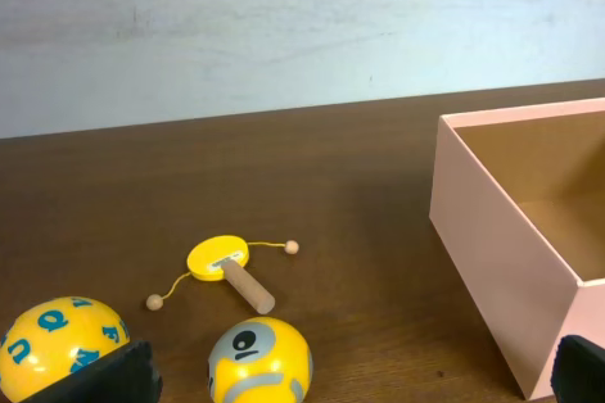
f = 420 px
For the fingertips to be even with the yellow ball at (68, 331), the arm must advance 10.1 centimeters.
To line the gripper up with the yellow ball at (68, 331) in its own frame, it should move 15.7 centimeters to the left and 8.4 centimeters down.
